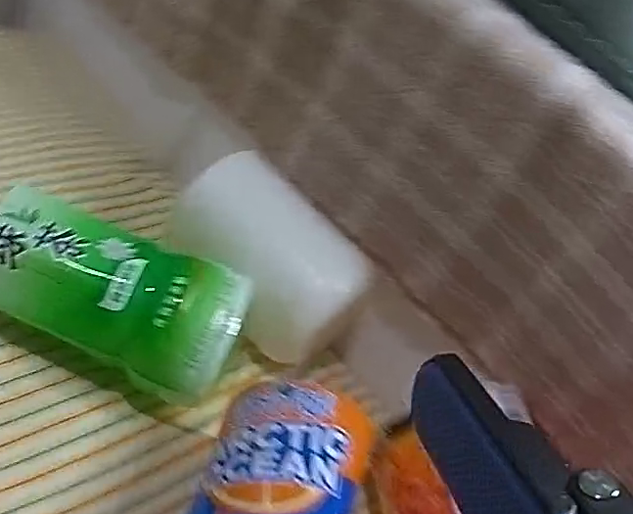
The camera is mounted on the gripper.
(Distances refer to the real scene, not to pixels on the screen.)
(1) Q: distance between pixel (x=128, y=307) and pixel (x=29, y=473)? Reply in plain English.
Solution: Best guess: 0.080 meters.
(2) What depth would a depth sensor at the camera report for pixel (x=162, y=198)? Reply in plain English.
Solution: Roughly 0.358 meters.
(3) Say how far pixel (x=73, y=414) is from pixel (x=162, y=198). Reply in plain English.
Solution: Best guess: 0.160 meters.
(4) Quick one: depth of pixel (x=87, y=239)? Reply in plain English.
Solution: About 0.231 meters from the camera.
